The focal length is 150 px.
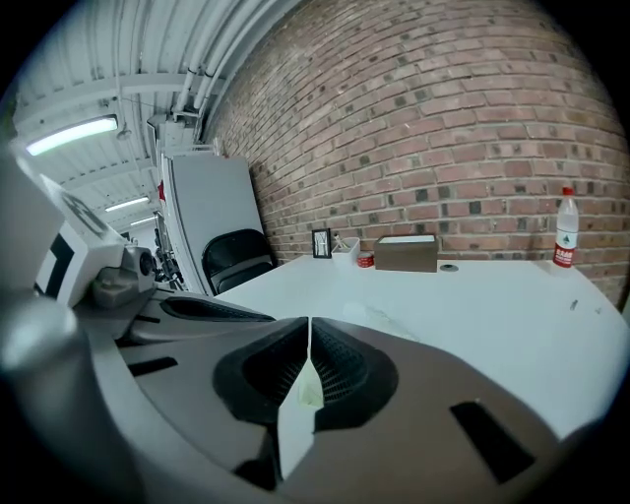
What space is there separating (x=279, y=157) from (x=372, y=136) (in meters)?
0.558

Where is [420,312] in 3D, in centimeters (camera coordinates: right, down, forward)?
(22.4, 13.6, 25.6)

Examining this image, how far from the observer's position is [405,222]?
0.495 m

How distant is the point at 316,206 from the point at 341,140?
1.075ft

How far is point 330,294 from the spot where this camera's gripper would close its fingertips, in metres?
0.331

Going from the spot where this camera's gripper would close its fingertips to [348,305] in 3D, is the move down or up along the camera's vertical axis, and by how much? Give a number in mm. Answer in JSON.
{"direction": "down", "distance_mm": 93}

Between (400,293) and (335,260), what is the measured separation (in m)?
0.310

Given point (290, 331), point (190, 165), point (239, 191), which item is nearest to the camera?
point (290, 331)

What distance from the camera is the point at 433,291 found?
29.6 centimetres

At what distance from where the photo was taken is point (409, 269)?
414 millimetres

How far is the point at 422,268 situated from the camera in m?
0.387

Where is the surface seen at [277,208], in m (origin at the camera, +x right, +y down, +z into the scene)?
(-0.239, -0.259, 0.948)

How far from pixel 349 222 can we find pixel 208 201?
2.581 ft

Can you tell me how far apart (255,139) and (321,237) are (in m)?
0.864

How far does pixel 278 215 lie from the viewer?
0.963 metres

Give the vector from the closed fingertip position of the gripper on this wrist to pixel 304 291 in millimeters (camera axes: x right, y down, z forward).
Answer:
(-21, 92, 365)

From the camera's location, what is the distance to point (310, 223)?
0.801 meters

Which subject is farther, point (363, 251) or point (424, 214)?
point (363, 251)

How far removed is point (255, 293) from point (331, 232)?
0.444 metres

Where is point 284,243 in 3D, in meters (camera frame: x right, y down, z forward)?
(-0.194, -0.026, 1.005)

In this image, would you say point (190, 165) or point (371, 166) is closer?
point (371, 166)

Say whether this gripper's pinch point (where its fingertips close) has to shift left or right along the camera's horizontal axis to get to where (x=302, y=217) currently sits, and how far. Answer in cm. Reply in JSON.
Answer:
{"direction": "left", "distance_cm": 5.3}

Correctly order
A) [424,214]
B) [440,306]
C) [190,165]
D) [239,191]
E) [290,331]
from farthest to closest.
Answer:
[239,191]
[190,165]
[424,214]
[440,306]
[290,331]

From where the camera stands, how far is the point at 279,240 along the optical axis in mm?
1044

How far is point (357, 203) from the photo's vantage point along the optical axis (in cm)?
59.4

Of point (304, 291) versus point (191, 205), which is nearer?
point (304, 291)

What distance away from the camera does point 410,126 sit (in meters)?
0.366
